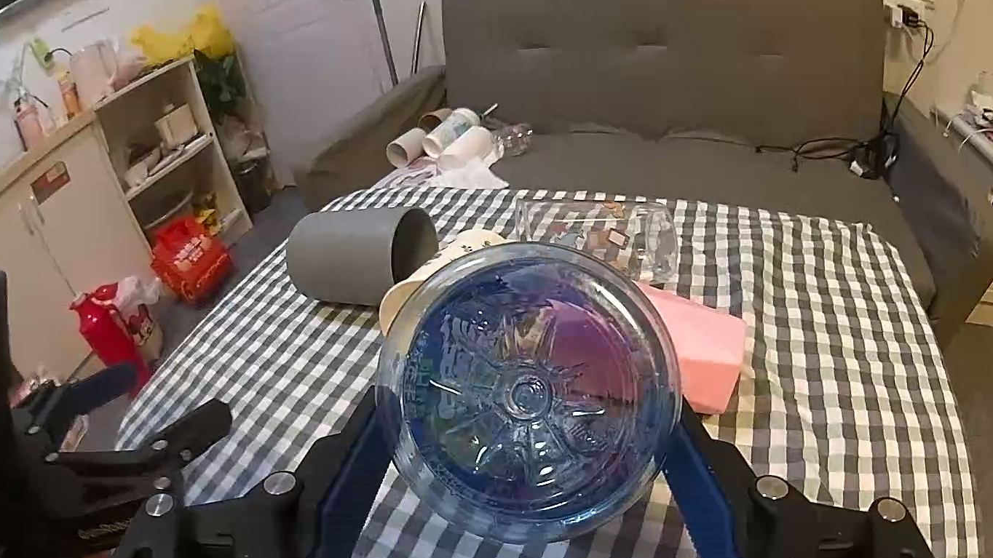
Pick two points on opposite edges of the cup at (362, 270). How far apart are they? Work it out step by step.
Physical size ≈ 6.5 cm
Edge pixels: (360, 209), (364, 305)
Size in the image = √((364 − 360)² + (305 − 209)²) = 96 px
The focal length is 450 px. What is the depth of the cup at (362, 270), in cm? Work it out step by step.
Distance = focal length × physical size ÷ size in the image = 450 × 6.5 ÷ 96 = 30.5 cm
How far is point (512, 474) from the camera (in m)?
0.091
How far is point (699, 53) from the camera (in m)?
0.889
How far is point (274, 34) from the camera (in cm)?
140.9
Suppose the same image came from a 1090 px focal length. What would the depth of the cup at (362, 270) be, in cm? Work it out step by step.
Distance = focal length × physical size ÷ size in the image = 1090 × 6.5 ÷ 96 = 73.8 cm
